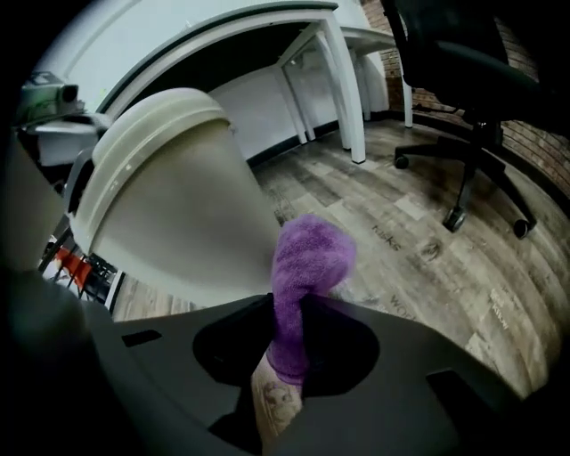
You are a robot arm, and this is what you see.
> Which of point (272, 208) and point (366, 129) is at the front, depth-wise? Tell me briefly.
point (272, 208)
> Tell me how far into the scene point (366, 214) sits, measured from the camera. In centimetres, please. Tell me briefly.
Maybe 41.0 cm.
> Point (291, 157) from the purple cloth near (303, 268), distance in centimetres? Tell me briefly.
I get 108.1 cm.
